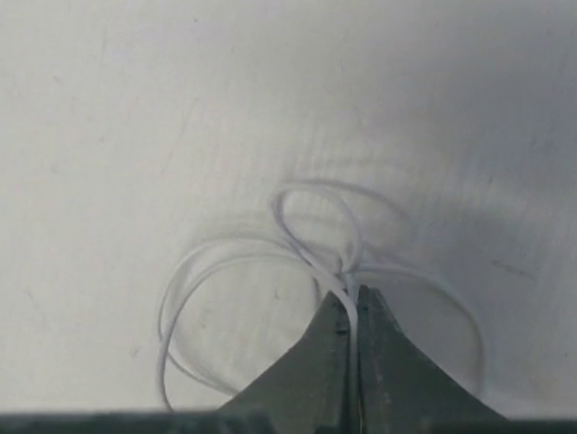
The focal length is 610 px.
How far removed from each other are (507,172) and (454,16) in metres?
0.040

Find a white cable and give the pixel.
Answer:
[314,230]

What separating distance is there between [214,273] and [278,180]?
3.2 centimetres

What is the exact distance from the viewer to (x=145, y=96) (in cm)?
17.9

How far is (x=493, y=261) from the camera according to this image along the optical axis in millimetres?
140

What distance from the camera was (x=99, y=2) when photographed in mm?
185

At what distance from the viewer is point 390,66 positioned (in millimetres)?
150

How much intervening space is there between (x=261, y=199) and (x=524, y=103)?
7.1 cm

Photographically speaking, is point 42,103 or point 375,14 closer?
point 375,14

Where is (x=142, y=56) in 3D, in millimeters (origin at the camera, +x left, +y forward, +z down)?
(41, 179, -45)

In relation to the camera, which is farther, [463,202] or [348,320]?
[463,202]

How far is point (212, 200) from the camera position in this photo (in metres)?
0.171

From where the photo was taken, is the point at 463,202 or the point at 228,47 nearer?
the point at 463,202

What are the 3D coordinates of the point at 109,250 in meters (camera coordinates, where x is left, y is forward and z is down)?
(0.052, 0.185, 0.010)

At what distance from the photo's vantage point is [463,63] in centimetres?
14.2

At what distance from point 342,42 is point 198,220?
0.203 feet

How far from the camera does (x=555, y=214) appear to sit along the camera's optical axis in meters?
0.134

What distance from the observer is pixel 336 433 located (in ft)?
0.222
